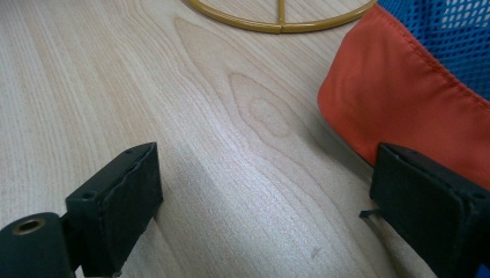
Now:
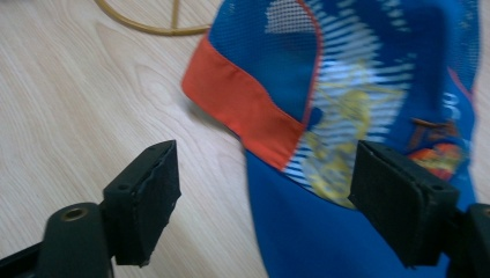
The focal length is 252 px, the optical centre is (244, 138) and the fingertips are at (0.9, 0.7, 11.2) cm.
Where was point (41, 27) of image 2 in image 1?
[105, 23]
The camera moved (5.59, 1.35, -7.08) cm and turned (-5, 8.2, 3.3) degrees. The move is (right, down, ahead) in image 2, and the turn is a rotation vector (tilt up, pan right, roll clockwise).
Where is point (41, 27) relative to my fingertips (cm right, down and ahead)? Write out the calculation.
Match in image 1: (105, 23)
Lens distortion: small
With the camera's turn undone = (105, 23) rotated by (5, -8.2, -3.3) degrees = (37, -8)
Disparity in y = -8 - 27 = -35 px
Pixels from centre = -8 - 138 = -146 px
Depth = (focal length * move down - pixels from centre * move ahead) / disparity = (252 * 1.35 - (-146) * (-7.08)) / (-35) = (340.2 - 1033.68) / (-35) = -693.48 / (-35) = 19.8 cm
Right of the camera: about -16.2 cm
Down from the camera: about -8.8 cm
Offset = (right, down, depth) - fingertips = (-16.2, -8.8, 19.8) - (0.9, 0.7, 11.2) = (-17.1, -9.5, 8.6) cm
Between the fingers? no
